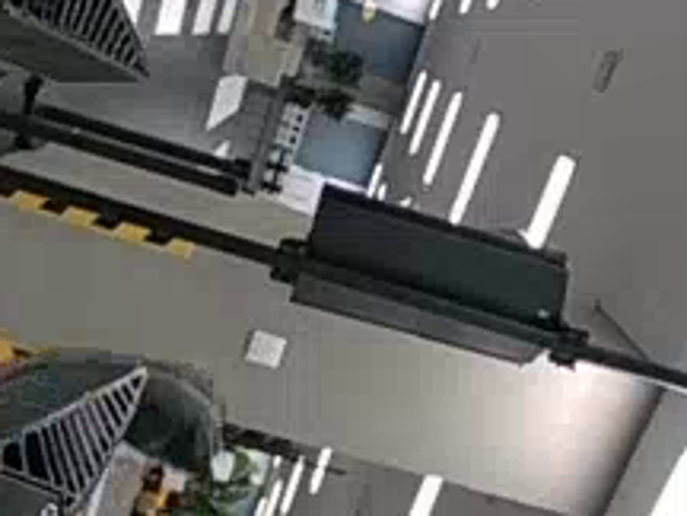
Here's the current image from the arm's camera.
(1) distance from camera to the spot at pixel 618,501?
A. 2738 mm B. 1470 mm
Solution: A
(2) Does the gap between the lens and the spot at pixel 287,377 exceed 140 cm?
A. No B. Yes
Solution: B
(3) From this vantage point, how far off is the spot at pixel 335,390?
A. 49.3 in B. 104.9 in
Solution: B
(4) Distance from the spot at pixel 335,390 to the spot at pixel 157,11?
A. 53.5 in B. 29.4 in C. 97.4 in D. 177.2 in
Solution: C
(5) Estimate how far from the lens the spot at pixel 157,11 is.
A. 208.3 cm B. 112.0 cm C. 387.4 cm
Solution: C
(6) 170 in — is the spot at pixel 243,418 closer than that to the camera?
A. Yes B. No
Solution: A
